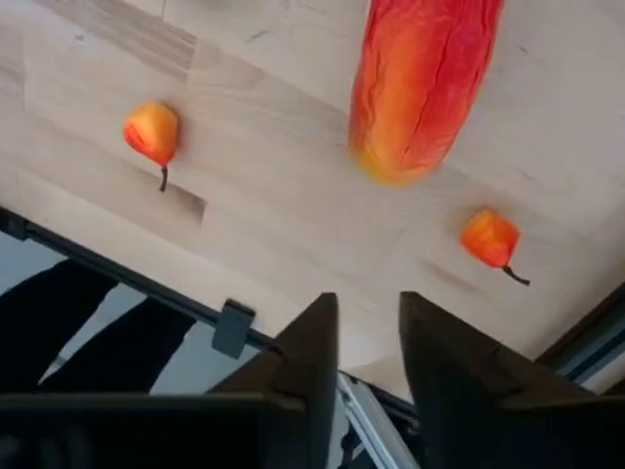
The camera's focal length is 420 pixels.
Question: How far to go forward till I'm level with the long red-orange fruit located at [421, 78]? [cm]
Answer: 7.5 centimetres

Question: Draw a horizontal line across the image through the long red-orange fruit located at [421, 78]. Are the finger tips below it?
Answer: yes

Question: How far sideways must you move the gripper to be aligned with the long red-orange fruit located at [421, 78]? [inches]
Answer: 1.0 inches right

